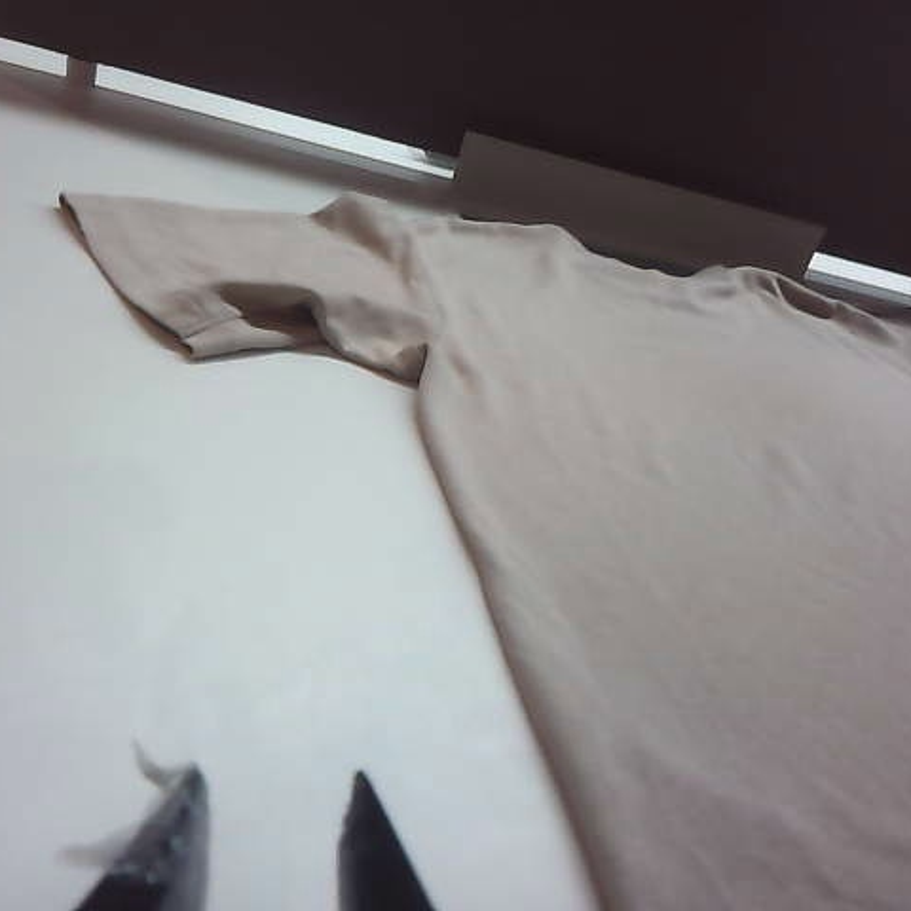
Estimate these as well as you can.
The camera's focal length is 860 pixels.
The axial distance from the jaws to the sleeve at (230, 279) is 39 cm.
In the photo, the sleeve at (230, 279) is found to the left of the gripper.
The axial distance from the jaws to the T-shirt at (693, 465) is 34 cm.
